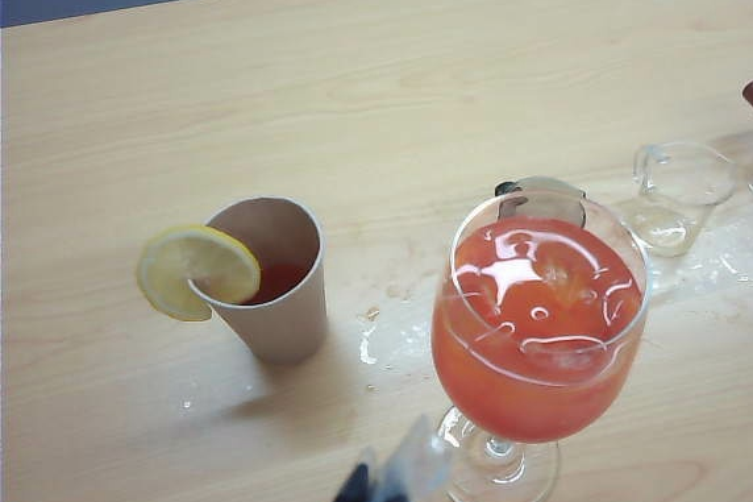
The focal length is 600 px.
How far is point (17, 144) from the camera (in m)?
0.508
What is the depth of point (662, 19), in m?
0.606
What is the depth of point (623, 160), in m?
0.494
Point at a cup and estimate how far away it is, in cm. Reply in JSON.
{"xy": [282, 323], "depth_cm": 33.5}
